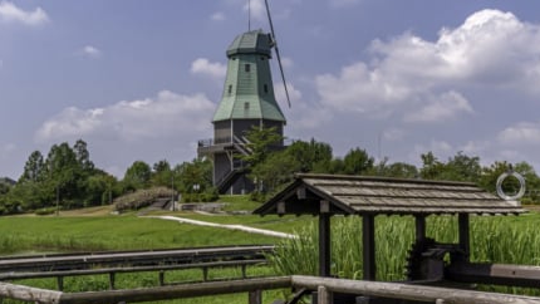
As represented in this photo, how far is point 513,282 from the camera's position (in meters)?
7.94

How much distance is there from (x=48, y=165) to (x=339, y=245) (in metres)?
71.4

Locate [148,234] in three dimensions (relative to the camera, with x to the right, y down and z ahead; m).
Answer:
(-6.56, 4.46, 37.10)

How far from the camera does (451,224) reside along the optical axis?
1237 cm

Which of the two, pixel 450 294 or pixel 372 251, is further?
pixel 372 251

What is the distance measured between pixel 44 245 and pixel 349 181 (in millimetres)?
26036

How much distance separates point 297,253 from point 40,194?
64.7 meters

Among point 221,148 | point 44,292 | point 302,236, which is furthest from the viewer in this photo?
point 221,148

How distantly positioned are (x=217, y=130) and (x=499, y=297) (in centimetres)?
6720

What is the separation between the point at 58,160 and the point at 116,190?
702cm

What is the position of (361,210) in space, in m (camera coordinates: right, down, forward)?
(0.91, 0.59, 6.85)

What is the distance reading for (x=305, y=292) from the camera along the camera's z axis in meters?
8.11

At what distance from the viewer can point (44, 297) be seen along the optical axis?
4.86 m

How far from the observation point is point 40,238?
32.6 meters

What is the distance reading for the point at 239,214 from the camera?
4989cm

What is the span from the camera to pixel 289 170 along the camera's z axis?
184 feet

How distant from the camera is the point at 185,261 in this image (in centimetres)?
1972

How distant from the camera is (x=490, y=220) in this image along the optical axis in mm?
12124

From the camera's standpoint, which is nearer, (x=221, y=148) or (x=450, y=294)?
(x=450, y=294)

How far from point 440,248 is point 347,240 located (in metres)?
3.81

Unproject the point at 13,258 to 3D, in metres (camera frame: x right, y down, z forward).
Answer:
(-6.62, 2.74, 17.70)

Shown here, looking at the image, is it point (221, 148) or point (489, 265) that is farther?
point (221, 148)

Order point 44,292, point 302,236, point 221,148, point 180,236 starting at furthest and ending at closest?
1. point 221,148
2. point 180,236
3. point 302,236
4. point 44,292
